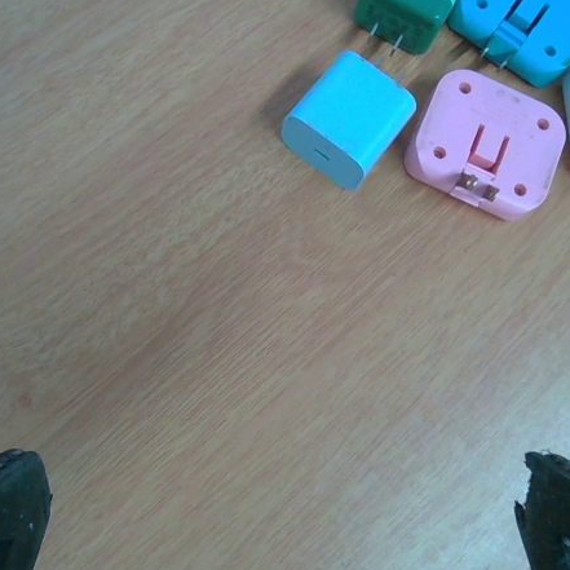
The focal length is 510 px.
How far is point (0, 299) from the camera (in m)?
0.209
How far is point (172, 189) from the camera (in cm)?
22.5
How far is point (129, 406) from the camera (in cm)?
20.6
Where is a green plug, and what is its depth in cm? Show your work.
Location: (407, 22)
Edge pixels: (359, 25), (442, 25)
Apparent size = 442 - 359 = 83 px
Physical size ~ 4.0 cm
Depth = focal length * physical size / apparent size = 510 * 4.0 / 83 = 24.6 cm
